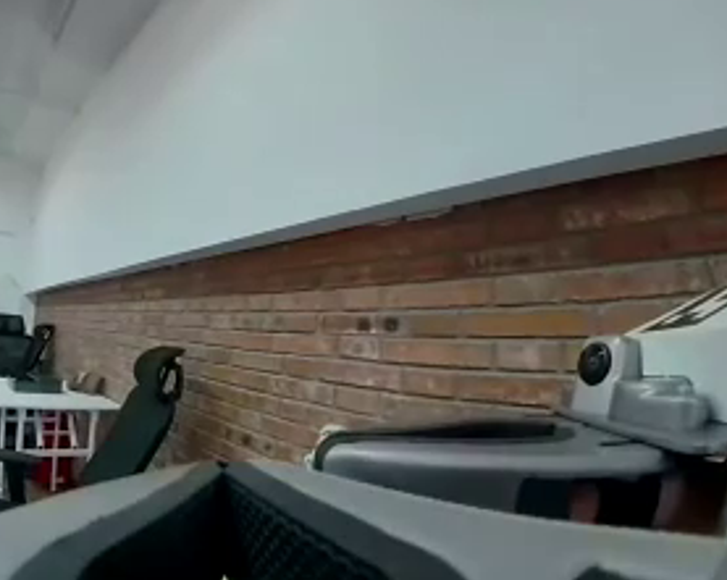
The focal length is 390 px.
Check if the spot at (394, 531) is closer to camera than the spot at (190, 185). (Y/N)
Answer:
Y.
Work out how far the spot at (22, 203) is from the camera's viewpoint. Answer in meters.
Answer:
3.40 m.
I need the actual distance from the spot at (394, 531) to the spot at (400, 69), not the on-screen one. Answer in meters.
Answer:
0.90 m.
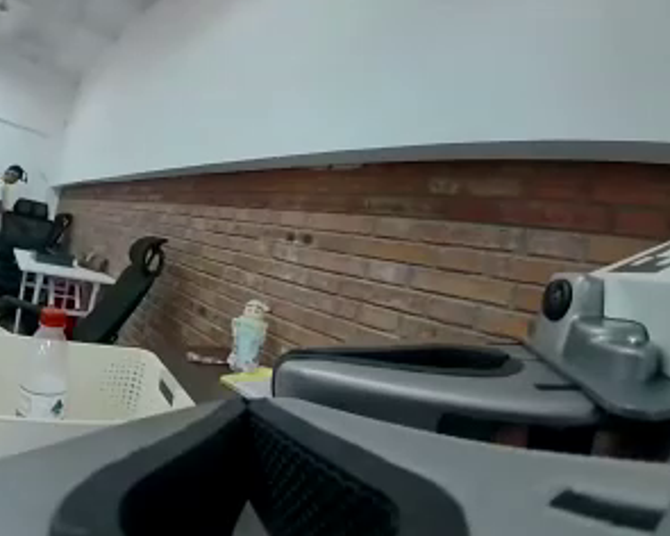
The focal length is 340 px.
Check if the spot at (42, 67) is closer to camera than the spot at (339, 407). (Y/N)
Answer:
N.
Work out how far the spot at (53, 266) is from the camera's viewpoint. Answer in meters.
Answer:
1.64 m.
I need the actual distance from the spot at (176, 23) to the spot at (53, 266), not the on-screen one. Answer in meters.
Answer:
1.78 m.
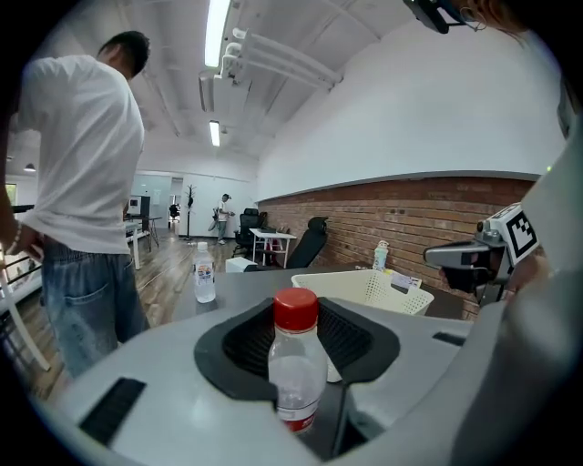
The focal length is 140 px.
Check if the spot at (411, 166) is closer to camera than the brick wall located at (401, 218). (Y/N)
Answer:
Y.
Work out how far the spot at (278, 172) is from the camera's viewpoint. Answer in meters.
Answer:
2.67 m.
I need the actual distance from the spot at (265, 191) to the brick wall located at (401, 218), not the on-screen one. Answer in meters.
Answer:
3.11 m.
